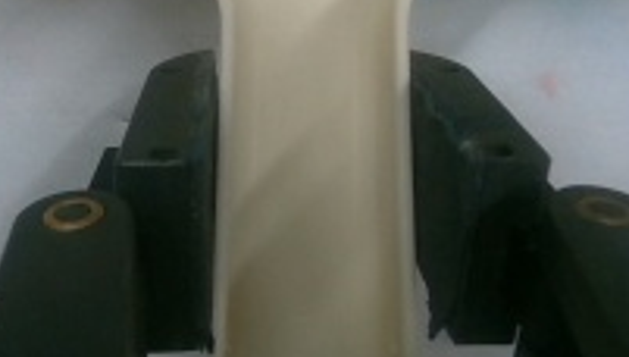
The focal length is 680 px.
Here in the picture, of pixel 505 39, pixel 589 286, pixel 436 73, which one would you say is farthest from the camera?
pixel 505 39

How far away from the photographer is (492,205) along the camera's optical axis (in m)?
0.071

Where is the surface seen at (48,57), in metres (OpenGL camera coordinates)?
(-0.044, 0.020, -0.109)

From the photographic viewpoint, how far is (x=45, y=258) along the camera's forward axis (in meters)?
0.057

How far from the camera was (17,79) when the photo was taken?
0.355 ft

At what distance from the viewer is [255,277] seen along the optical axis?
0.323 ft

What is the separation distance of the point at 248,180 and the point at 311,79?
0.017 m

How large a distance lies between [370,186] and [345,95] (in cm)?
1.4

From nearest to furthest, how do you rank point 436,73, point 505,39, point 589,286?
point 589,286, point 436,73, point 505,39

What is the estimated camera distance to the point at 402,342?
0.318 ft

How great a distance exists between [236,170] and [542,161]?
4.5 cm

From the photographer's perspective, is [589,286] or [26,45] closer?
[589,286]

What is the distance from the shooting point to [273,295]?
0.324 ft

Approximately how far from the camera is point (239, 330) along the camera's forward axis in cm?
9.8

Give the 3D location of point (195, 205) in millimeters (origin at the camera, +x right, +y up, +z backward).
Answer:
(-12, -3, -67)

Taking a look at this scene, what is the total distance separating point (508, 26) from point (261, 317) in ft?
0.202

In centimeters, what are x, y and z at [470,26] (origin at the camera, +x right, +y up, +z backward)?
(2.5, 2.5, -11.2)

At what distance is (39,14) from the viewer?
0.109m

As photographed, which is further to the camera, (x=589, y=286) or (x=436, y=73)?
(x=436, y=73)

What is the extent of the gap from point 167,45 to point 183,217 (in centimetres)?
4.9

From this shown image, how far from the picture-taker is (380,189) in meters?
0.098

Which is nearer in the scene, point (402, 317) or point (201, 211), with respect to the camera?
point (201, 211)
